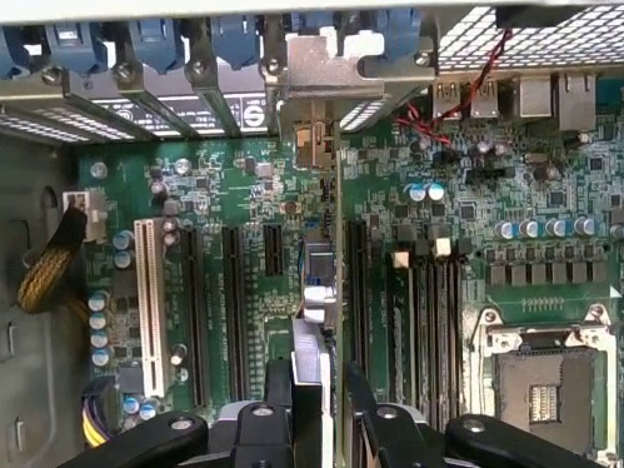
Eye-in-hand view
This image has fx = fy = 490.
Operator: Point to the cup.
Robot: No cup visible.
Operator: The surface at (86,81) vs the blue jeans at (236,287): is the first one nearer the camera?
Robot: Not visible.
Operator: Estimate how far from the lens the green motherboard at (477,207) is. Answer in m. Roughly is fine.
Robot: 0.25 metres.
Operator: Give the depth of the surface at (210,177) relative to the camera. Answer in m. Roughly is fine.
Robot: 0.24 metres.
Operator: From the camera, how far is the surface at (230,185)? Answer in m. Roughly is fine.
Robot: 0.24 metres.
